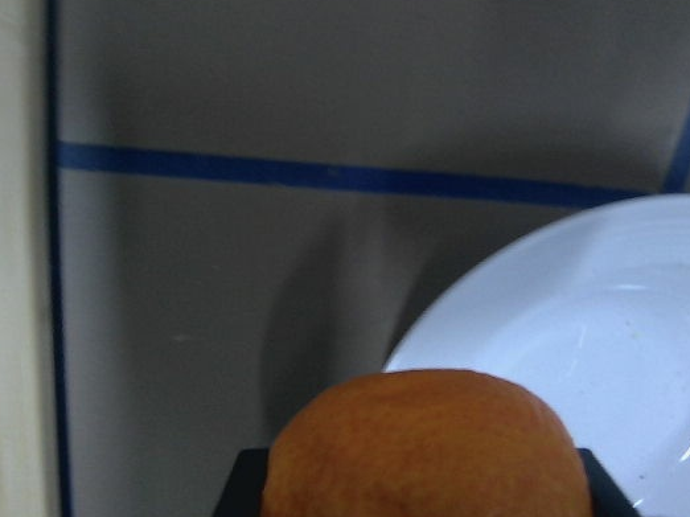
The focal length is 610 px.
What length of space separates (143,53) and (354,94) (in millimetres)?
73

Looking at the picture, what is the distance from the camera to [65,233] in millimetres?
232

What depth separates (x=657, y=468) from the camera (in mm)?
291

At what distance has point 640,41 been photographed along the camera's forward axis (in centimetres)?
22.1

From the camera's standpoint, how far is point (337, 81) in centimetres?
21.8

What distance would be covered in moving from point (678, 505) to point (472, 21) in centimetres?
24.6

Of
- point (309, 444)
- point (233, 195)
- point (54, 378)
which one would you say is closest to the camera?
point (309, 444)

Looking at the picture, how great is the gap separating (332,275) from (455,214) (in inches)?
2.16

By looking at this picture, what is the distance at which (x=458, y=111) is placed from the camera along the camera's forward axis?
22.5 centimetres

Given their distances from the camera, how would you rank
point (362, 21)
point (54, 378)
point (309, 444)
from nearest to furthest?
point (309, 444) < point (362, 21) < point (54, 378)

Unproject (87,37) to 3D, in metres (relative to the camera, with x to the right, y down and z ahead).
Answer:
(-0.085, -0.073, 0.205)

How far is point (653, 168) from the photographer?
242mm

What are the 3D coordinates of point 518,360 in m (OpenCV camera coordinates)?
(0.076, 0.044, 0.264)

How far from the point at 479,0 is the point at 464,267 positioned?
0.334 ft

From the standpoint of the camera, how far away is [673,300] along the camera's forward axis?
0.844 feet

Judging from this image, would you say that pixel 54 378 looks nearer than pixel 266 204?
No

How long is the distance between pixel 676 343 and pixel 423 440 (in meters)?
0.193

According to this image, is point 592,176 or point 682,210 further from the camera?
point 592,176

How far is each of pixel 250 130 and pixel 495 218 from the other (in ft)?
0.332

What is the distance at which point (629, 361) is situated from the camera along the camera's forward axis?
27.3cm

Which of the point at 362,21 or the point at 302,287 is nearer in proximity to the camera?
the point at 362,21

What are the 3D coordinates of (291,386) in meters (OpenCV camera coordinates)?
(-0.023, 0.056, 0.267)

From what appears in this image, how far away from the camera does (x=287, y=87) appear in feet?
0.712
